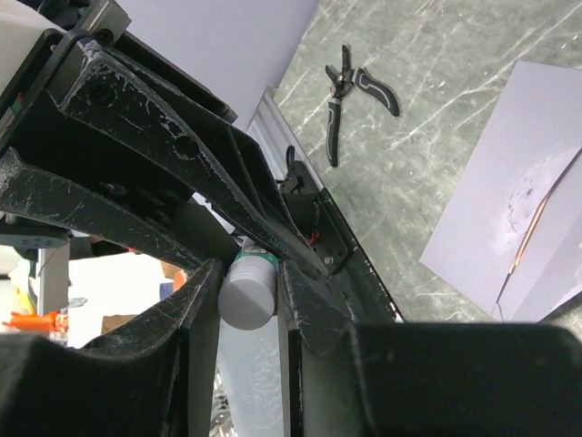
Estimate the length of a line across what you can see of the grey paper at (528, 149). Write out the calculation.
Real span ~ 21.8 cm
Edge pixels: (446, 280), (579, 70)
Span in pixels = sqrt((579 - 446)**2 + (280 - 70)**2) = 249 px
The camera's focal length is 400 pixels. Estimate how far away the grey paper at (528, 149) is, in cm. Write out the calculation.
Depth = focal length * real span / span in pixels = 400 * 21.8 / 249 = 35.0 cm
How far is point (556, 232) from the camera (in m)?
0.327
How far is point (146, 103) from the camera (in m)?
0.129
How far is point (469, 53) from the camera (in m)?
0.407
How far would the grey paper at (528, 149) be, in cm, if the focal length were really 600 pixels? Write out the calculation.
Depth = focal length * real span / span in pixels = 600 * 21.8 / 249 = 52.5 cm
